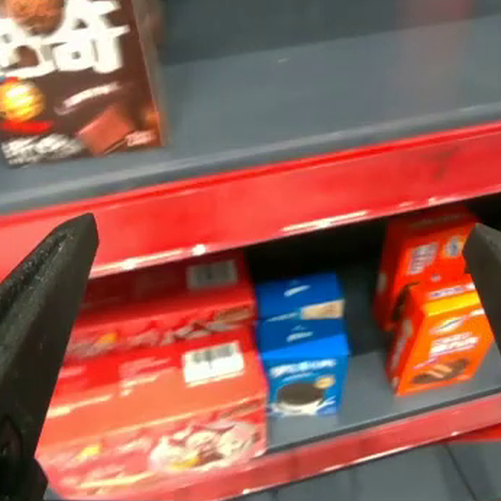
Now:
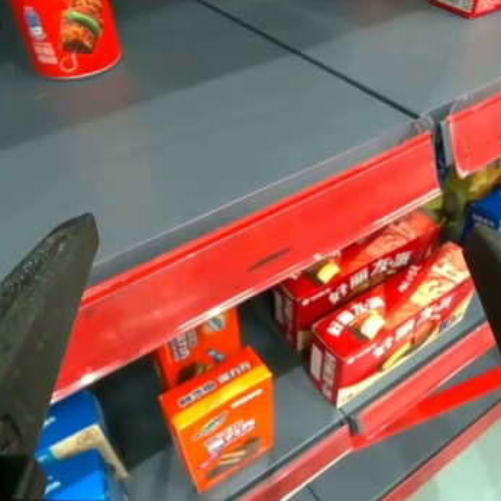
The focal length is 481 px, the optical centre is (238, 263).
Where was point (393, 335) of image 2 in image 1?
out of view
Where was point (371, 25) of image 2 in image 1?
out of view
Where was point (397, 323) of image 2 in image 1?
out of view
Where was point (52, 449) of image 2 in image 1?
[302, 310]
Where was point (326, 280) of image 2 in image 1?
out of view
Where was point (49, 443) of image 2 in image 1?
[299, 305]
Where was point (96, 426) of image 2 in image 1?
[338, 303]
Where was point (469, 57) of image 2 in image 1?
out of view
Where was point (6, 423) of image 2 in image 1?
on the gripper
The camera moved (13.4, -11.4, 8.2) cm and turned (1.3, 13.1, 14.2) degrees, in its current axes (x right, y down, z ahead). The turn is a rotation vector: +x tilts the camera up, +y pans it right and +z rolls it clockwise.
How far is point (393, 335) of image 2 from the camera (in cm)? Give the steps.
Same point in image 1: out of view, so can't triangulate
Estimated depth: about 54.9 cm
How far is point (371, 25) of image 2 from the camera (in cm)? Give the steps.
Same point in image 1: out of view, so can't triangulate
Estimated depth: about 37.9 cm
